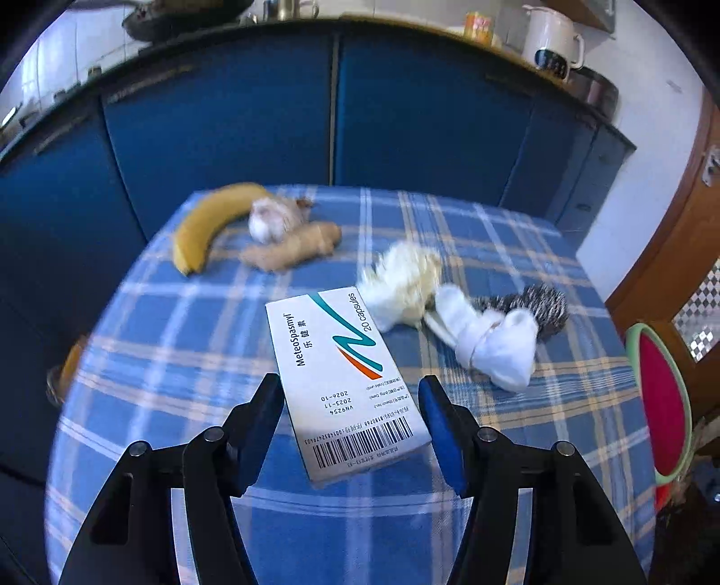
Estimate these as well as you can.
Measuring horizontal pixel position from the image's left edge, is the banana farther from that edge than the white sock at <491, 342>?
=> no
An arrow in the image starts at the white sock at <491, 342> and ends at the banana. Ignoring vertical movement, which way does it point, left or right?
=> left
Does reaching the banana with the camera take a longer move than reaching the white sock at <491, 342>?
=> yes
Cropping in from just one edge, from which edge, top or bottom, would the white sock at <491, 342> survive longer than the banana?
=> top
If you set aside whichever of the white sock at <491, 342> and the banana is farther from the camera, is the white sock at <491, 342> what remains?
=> yes
